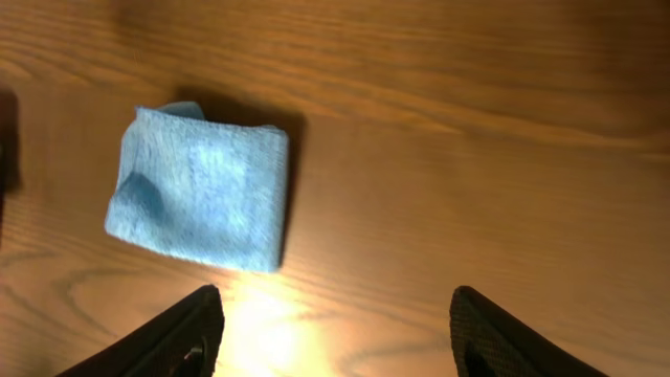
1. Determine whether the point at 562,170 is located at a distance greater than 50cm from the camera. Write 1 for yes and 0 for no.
0
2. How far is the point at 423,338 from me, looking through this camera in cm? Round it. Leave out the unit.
30
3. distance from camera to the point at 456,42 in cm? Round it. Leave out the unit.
30
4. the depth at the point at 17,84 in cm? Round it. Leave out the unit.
37
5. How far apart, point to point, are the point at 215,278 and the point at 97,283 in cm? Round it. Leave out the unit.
13
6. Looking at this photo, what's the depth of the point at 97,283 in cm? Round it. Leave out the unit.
35
